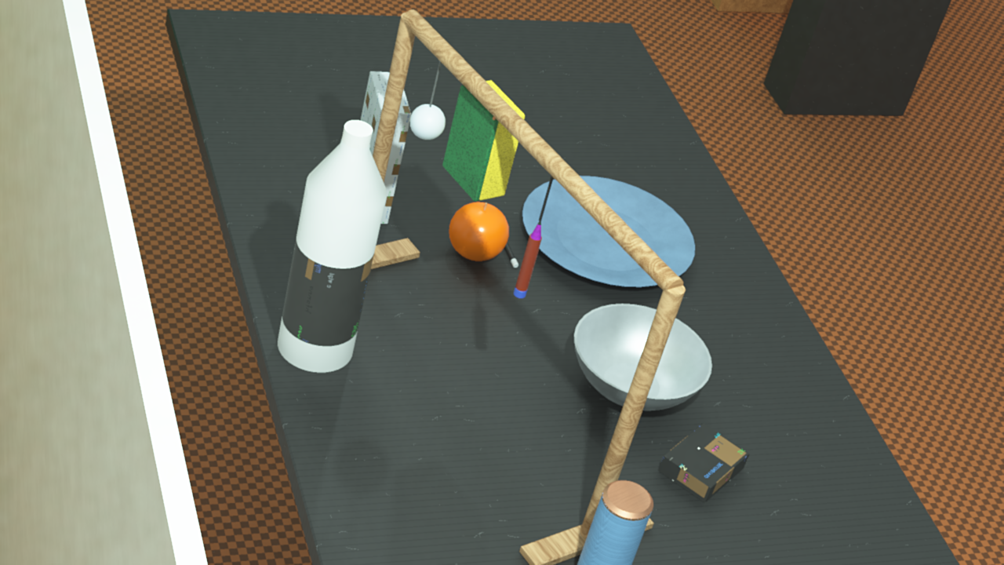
The depth of the spot at (907, 256) is 12.2 feet.
The distance between the camera and the marker at (528, 262) comes out to 6.3 feet.
Between the ball at (427, 122) and the spot at (736, 159), the one that lies farther from the camera is the spot at (736, 159).
A string stretched from the spot at (376, 253) to the box at (703, 462) would measure 1.6 feet.
Relative to the camera, the sponge at (480, 147) sits at a depth of 6.5 feet.
A string stretched from the ball at (427, 122) to the sponge at (480, 147) would measure 0.3 feet.
